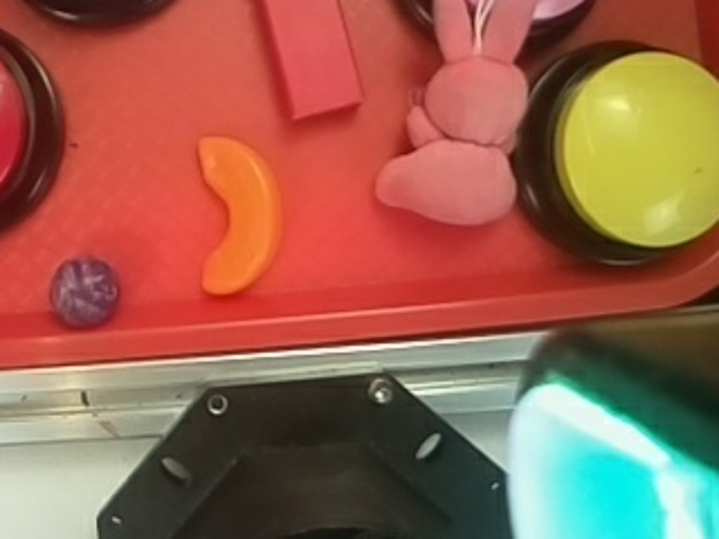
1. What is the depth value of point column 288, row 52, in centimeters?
27 cm
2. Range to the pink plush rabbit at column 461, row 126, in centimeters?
27 cm
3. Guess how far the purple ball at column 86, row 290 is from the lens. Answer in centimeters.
26 cm
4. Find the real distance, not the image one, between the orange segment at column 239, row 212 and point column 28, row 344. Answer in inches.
4 in
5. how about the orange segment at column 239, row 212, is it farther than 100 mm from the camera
yep
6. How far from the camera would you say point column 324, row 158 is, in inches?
12 in
